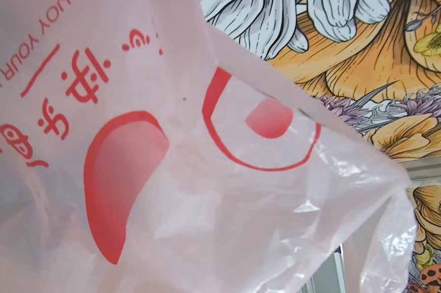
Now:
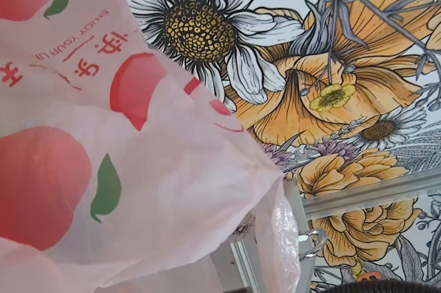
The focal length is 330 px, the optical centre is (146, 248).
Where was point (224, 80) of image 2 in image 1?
[299, 4]
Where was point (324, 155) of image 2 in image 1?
[411, 115]
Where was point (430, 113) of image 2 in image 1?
out of view
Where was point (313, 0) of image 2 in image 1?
out of view
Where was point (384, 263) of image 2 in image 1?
out of view
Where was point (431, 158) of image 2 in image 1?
out of view
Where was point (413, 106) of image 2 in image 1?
out of view
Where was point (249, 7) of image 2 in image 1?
out of view
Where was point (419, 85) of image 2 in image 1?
out of view
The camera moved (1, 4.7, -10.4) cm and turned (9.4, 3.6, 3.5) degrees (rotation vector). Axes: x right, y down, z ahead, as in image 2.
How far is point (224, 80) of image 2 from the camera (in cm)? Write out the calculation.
In image 1: (299, 4)
Lens distortion: small, but non-square pixels can throw off triangulation
Estimated depth: about 52.2 cm
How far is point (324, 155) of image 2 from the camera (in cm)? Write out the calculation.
In image 1: (411, 115)
Lens distortion: small, but non-square pixels can throw off triangulation
Estimated depth: about 68.6 cm
